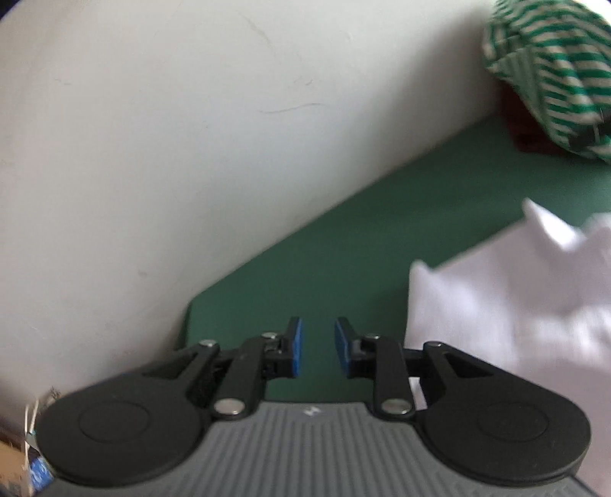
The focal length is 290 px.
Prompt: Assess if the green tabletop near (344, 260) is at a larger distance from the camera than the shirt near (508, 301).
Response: yep

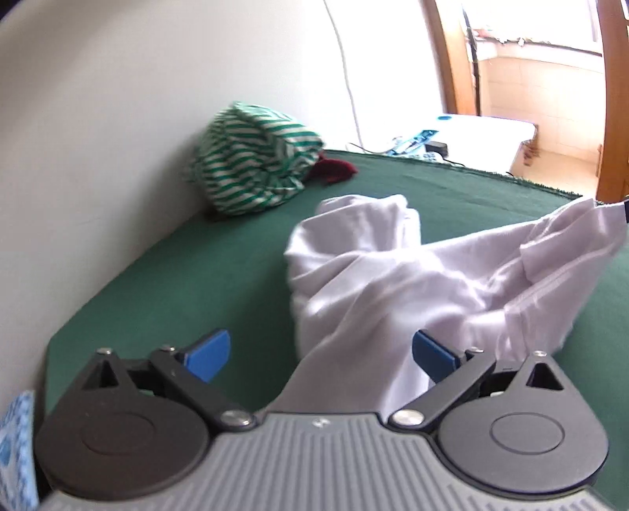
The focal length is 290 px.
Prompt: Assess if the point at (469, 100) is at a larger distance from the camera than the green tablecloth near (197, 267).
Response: yep

